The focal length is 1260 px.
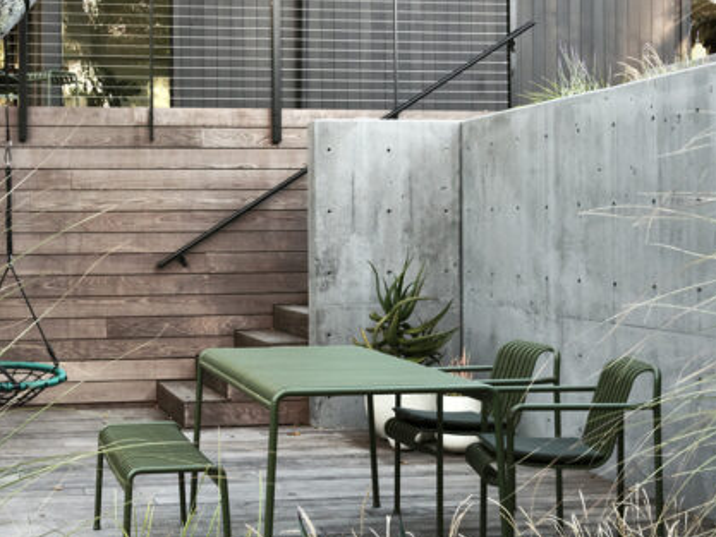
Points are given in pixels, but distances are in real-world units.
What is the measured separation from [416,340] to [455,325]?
712 mm

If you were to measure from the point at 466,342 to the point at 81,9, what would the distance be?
493 centimetres

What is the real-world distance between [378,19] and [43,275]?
4244mm

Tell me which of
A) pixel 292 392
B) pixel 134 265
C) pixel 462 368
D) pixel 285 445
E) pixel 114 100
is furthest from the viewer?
pixel 114 100

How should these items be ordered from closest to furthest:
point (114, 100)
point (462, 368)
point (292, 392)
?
1. point (292, 392)
2. point (462, 368)
3. point (114, 100)

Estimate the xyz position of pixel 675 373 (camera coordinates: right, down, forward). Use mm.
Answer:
(1341, 443, 5553)

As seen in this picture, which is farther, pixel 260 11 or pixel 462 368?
pixel 260 11

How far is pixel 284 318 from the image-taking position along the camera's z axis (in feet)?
27.8

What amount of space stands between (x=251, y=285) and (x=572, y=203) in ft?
9.46

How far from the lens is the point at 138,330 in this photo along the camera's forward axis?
8.42 meters

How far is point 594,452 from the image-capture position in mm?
4227

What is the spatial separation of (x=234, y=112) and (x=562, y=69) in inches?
158

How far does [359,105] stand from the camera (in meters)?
10.3

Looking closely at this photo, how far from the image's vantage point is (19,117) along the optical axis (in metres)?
8.34

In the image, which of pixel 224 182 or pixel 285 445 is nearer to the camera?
pixel 285 445

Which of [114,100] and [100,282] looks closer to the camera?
[100,282]

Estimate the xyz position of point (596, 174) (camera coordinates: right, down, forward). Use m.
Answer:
(1.15, -0.46, 6.26)

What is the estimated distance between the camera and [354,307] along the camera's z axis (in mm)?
8080

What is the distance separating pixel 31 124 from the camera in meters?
8.41

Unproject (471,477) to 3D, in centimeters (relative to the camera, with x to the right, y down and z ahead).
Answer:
(54, 101, 623)

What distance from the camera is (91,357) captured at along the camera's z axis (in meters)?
8.31

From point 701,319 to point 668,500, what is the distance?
836 mm

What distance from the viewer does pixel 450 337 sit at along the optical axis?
26.4 ft
